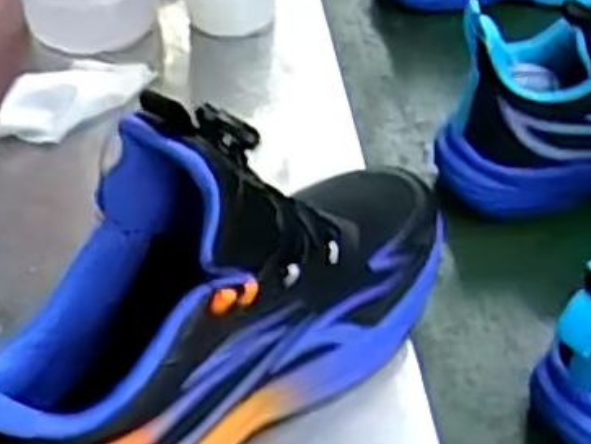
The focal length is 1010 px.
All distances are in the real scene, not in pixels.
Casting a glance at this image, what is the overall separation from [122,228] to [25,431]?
9.5cm

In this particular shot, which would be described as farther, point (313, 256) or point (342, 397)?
point (342, 397)

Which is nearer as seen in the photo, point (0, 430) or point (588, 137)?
point (0, 430)

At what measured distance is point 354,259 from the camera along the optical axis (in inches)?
18.14

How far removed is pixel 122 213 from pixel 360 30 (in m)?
0.363

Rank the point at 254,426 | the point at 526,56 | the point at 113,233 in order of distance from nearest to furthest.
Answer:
the point at 113,233 → the point at 254,426 → the point at 526,56

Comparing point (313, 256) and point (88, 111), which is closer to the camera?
point (313, 256)

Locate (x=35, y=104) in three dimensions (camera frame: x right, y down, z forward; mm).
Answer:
(-159, -72, 618)

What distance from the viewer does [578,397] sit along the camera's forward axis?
0.445 metres

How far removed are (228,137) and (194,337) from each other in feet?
0.249

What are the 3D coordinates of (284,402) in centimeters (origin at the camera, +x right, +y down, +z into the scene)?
(-0.5, 8.1, 46.1)

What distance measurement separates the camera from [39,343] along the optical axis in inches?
15.87

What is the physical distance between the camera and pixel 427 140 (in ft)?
2.091

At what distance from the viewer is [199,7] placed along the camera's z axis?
0.678m

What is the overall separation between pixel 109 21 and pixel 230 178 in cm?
33.5

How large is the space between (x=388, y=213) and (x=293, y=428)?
0.110 meters

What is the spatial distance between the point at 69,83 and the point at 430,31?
10.65 inches

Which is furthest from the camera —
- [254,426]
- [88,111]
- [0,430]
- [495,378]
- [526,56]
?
[88,111]

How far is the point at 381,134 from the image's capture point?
64.1 centimetres

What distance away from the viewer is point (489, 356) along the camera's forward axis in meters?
0.522

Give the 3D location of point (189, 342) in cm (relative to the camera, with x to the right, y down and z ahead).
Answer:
(-3.9, 4.5, 38.2)

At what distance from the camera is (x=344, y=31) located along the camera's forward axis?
2.368 feet

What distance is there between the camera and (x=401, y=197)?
1.630ft
